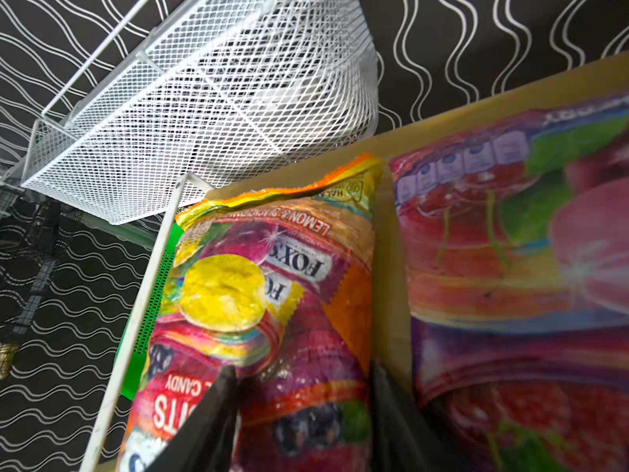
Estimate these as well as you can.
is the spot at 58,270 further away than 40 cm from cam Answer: Yes
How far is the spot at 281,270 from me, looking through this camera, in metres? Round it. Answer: 0.09 m
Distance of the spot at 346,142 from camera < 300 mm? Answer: Yes
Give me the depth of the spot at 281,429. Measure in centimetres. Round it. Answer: 8 cm
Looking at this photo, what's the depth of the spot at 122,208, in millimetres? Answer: 307 mm
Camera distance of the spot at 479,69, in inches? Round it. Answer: 11 in
